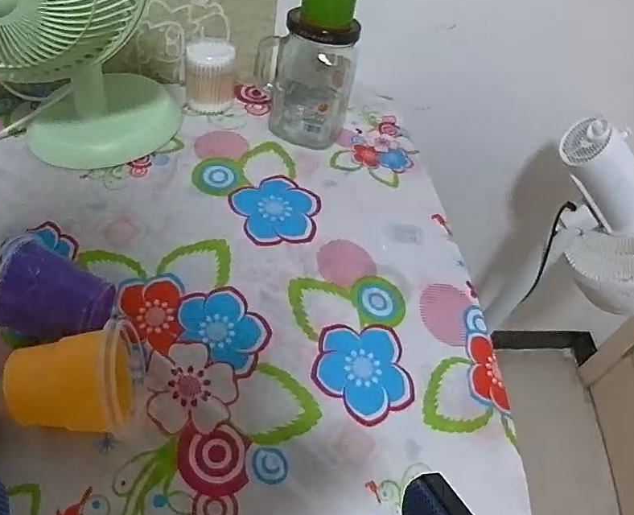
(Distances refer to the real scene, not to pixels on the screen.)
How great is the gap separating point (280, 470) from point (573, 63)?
707mm

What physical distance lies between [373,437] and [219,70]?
0.405 meters

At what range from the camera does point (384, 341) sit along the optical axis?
39.5cm

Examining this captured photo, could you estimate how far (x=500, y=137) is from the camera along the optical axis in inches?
29.77

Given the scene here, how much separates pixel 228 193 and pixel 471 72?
41.9 cm

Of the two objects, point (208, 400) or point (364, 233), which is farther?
point (364, 233)

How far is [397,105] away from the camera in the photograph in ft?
2.267

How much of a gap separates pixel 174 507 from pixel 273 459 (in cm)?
7.4

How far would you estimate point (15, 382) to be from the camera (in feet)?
0.851

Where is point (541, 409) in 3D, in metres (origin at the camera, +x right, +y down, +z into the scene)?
(0.657, 0.394, 1.262)

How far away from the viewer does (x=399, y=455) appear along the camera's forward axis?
0.335 meters

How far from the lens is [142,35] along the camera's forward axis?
21.29 inches

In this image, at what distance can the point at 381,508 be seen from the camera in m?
0.307

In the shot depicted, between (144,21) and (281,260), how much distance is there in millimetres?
352

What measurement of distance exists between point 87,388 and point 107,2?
0.281 metres

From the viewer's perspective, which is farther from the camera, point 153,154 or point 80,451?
point 153,154

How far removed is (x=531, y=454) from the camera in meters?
1.175

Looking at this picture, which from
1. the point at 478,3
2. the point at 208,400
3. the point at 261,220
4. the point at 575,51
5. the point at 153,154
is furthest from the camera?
the point at 575,51

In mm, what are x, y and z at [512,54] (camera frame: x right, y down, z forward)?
(293, -297, 638)

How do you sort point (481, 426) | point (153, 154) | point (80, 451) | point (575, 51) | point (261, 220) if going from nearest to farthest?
point (80, 451) → point (481, 426) → point (261, 220) → point (153, 154) → point (575, 51)

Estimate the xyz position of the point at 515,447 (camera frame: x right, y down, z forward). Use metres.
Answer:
(0.167, 0.142, 0.358)

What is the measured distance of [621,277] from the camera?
616 mm

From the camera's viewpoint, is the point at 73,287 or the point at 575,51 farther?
the point at 575,51
